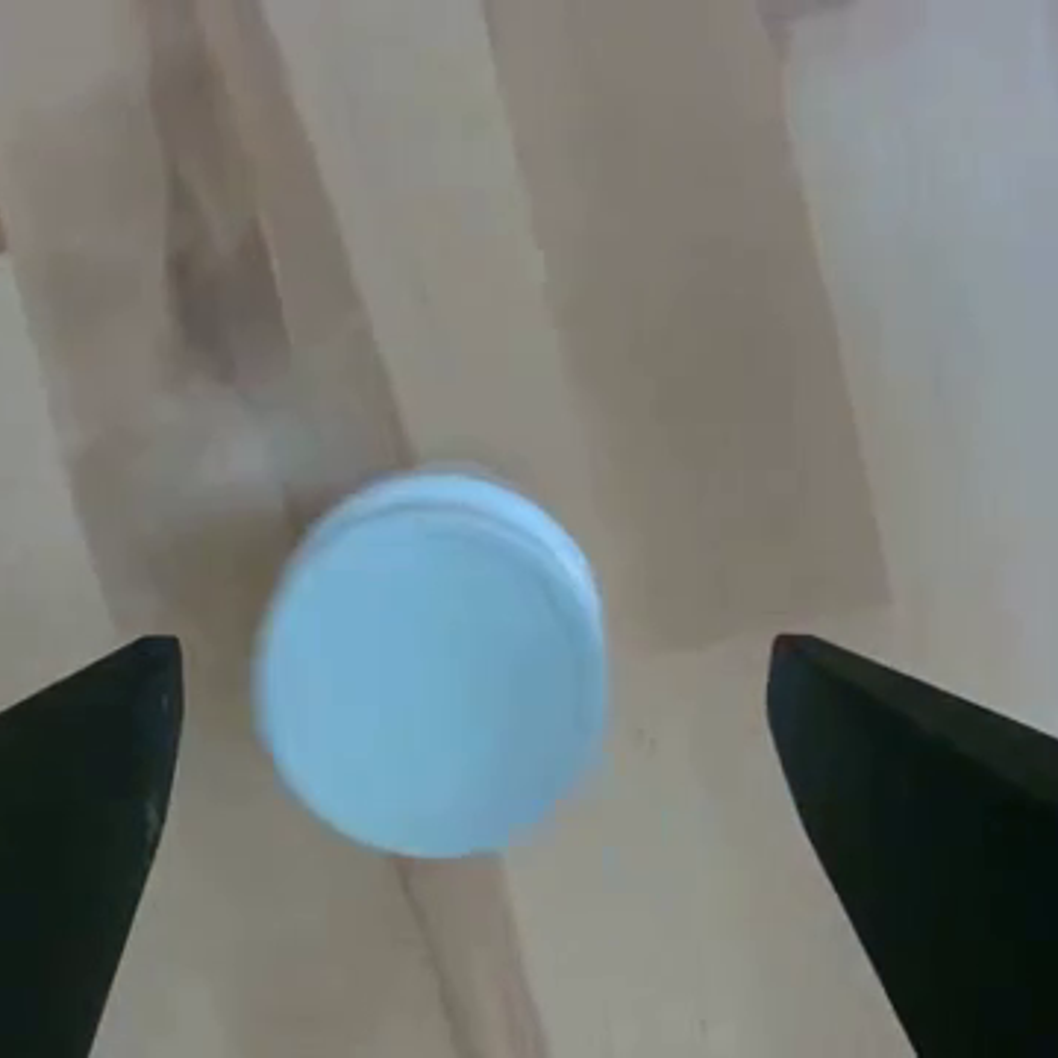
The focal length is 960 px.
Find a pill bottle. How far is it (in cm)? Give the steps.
Location: (430, 668)
Edges: (254, 665), (606, 665)
Apparent size = 606 - 254 = 352 px
True size ≈ 3.5 cm
Distance from the camera = focal length · true size / apparent size = 960 · 3.5 / 352 = 9.5 cm
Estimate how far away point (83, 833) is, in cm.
8.0
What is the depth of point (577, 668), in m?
0.094
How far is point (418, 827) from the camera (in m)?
0.096
